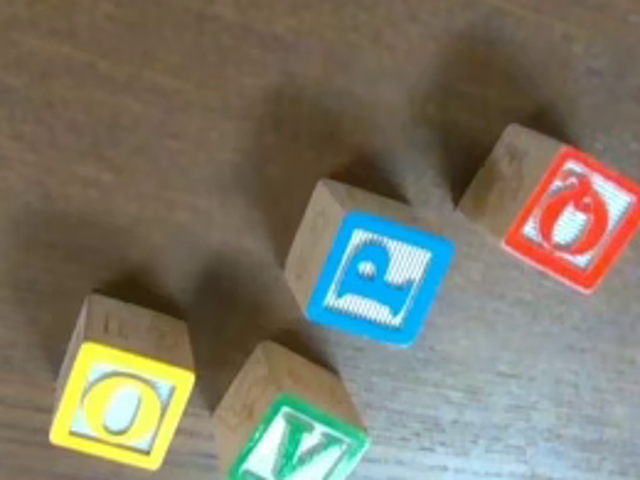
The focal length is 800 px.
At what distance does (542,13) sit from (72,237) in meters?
0.143

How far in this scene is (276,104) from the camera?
8.49 inches

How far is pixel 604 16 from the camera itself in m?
0.228

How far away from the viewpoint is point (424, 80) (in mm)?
223

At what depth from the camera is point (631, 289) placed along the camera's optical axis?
0.851 feet

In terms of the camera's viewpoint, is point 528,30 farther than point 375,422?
No

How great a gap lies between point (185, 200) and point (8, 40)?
64 mm

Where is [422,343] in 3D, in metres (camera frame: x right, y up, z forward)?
(0.030, -0.031, 0.250)

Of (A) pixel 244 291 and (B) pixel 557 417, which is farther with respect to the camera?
(B) pixel 557 417

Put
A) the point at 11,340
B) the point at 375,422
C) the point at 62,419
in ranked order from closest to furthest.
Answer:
the point at 62,419
the point at 11,340
the point at 375,422

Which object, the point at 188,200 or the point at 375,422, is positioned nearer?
the point at 188,200

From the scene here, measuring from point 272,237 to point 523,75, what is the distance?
3.27 inches

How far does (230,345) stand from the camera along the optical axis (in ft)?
0.775

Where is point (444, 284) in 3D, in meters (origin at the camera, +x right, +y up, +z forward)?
(0.036, -0.013, 0.245)

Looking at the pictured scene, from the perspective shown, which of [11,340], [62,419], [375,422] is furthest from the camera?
[375,422]

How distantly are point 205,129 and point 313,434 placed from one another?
0.086 meters

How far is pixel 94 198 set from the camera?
21.3 cm

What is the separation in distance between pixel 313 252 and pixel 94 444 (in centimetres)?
7.5

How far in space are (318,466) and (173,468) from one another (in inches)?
2.06

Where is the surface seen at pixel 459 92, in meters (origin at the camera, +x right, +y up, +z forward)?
(0.038, 0.041, 0.226)

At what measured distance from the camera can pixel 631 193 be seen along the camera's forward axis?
0.698 feet

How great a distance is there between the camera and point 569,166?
0.206 m

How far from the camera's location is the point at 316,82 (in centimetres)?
21.6
